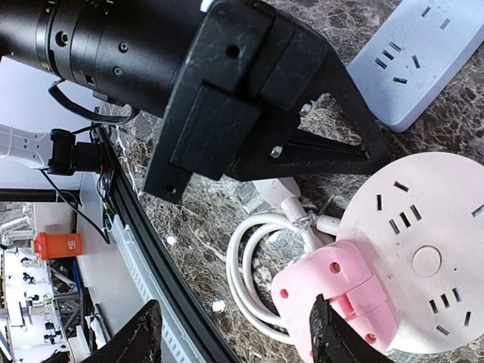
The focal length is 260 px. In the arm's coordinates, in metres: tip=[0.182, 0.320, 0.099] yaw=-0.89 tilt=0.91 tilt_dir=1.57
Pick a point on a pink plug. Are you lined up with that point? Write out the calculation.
Pink plug: at (333, 292)
Going straight down, the gripper lands at: (286, 291)
Error right in the image: about 0.025 m
Error up in the image: about 0.003 m
Image right, in the arm's axes = (cos(yaw), sin(yaw)) = (cos(-0.89), sin(-0.89)) = (0.629, -0.777)
Image up, in the arm's axes = (-sin(yaw), cos(yaw)) = (0.777, 0.629)
Move = error right * image right + error up * image up = 0.025 * (0.629, -0.777) + 0.003 * (0.777, 0.629) = (0.018, -0.018) m
Goal = tip + move = (0.182, 0.320) + (0.018, -0.018) = (0.200, 0.302) m
Length of the move = sqrt(0.018^2 + (-0.018)^2) = 0.025 m
Lined up (within 0.02 m)? 0.025 >= 0.02, so no
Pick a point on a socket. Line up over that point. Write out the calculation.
Socket: at (431, 227)
Going straight down, the gripper lands at: (286, 291)
Error right in the image: about 0.065 m
Error up in the image: about 0.031 m
Image right, in the arm's axes = (cos(yaw), sin(yaw)) = (cos(-0.89), sin(-0.89)) = (0.629, -0.777)
Image up, in the arm's axes = (-sin(yaw), cos(yaw)) = (0.777, 0.629)
Move = error right * image right + error up * image up = 0.065 * (0.629, -0.777) + 0.031 * (0.777, 0.629) = (0.065, -0.031) m
Goal = tip + move = (0.182, 0.320) + (0.065, -0.031) = (0.247, 0.289) m
Length of the move = sqrt(0.065^2 + (-0.031)^2) = 0.072 m
Lined up before moving (within 0.02 m)? 0.072 >= 0.02, so no
